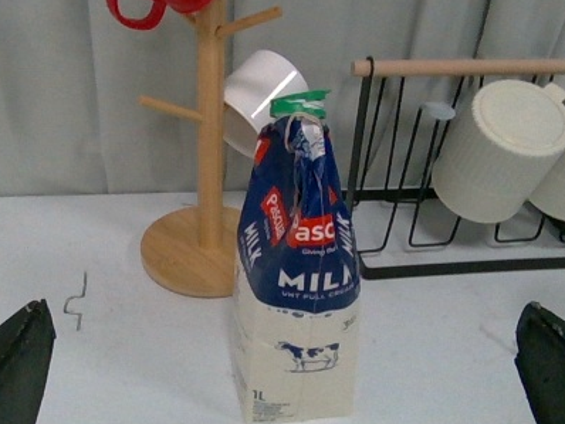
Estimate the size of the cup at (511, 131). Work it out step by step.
Actual size ≈ 12.1 cm
Opposite edges: (451, 210), (546, 86)
Size in pixels = √((546 − 451)² + (210 − 86)²) = 156 px
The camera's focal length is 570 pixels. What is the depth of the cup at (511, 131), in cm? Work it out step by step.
Depth = focal length × actual size ÷ size in pixels = 570 × 12.1 ÷ 156 = 44.2 cm
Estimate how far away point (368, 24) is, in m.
0.517
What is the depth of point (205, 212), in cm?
49.4
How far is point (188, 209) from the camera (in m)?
0.567
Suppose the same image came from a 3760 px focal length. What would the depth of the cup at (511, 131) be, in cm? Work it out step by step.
Depth = focal length × actual size ÷ size in pixels = 3760 × 12.1 ÷ 156 = 291.6 cm
